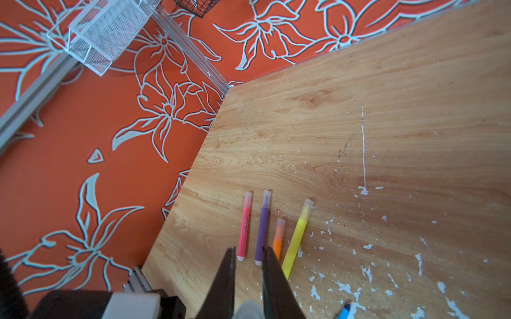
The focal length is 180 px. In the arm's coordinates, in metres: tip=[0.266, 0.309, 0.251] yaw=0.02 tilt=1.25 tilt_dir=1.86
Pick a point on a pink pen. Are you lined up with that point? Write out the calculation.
Pink pen: at (242, 246)
Spot straight below the gripper: (361, 292)
Error right in the image ~ -0.193 m
Error up in the image ~ 0.077 m
Image right, in the arm's axes = (cos(yaw), sin(yaw)) = (cos(0.02), sin(0.02)) = (1.000, 0.020)
Image up, in the arm's axes = (-sin(yaw), cos(yaw)) = (-0.020, 1.000)
Move = error right * image right + error up * image up = -0.193 * (1.000, 0.020) + 0.077 * (-0.020, 1.000) = (-0.195, 0.073) m
New position = tip + move = (0.266, 0.309) + (-0.195, 0.073) = (0.071, 0.382) m
Length of the move = sqrt((-0.195)**2 + 0.073**2) = 0.208 m
Lined up (within 0.02 m)? 0.208 >= 0.02, so no
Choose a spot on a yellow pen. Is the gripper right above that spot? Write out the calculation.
Yellow pen: at (291, 253)
Spot straight below the gripper: (361, 292)
Error right in the image ~ -0.087 m
Error up in the image ~ 0.054 m
Image right, in the arm's axes = (cos(yaw), sin(yaw)) = (cos(0.02), sin(0.02)) = (1.000, 0.020)
Image up, in the arm's axes = (-sin(yaw), cos(yaw)) = (-0.020, 1.000)
Move = error right * image right + error up * image up = -0.087 * (1.000, 0.020) + 0.054 * (-0.020, 1.000) = (-0.088, 0.052) m
New position = tip + move = (0.266, 0.309) + (-0.088, 0.052) = (0.178, 0.361) m
Length of the move = sqrt((-0.088)**2 + 0.052**2) = 0.102 m
Lined up (within 0.02 m)? 0.102 >= 0.02, so no
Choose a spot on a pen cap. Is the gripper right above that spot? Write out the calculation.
Pen cap: at (307, 205)
Spot straight below the gripper: (361, 292)
Error right in the image ~ -0.044 m
Error up in the image ~ 0.122 m
Image right, in the arm's axes = (cos(yaw), sin(yaw)) = (cos(0.02), sin(0.02)) = (1.000, 0.020)
Image up, in the arm's axes = (-sin(yaw), cos(yaw)) = (-0.020, 1.000)
Move = error right * image right + error up * image up = -0.044 * (1.000, 0.020) + 0.122 * (-0.020, 1.000) = (-0.046, 0.121) m
New position = tip + move = (0.266, 0.309) + (-0.046, 0.121) = (0.220, 0.430) m
Length of the move = sqrt((-0.046)**2 + 0.121**2) = 0.129 m
Lined up (within 0.02 m)? 0.129 >= 0.02, so no
